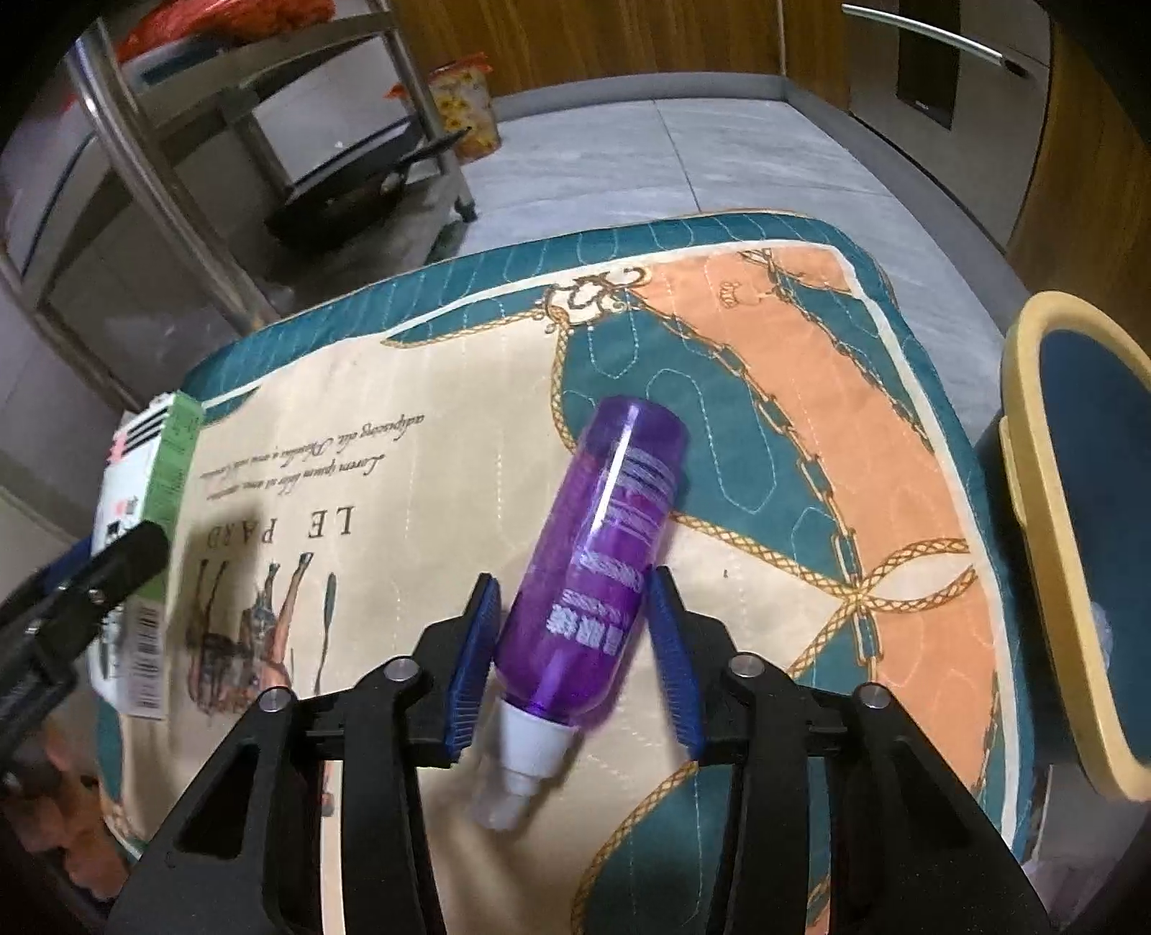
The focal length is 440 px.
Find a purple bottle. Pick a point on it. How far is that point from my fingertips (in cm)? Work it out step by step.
Where the fingertips would meet: at (581, 597), depth ≈ 12.9 cm
Purple bottle: at (565, 634), depth ≈ 10.0 cm
Forward = object depth - fingertip depth = 10.0 - 12.9 = -2.9 cm
Right of the fingertips ≈ -0.4 cm
Down from the fingertips ≈ 0.1 cm
Straight-line distance = sqrt(forward^2 + right^2 + down^2) = sqrt((-2.9)^2 + (-0.4)^2 + 0.1^2) = 2.9 cm
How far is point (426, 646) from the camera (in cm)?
8.7
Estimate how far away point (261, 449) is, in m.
0.197
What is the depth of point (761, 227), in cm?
19.2
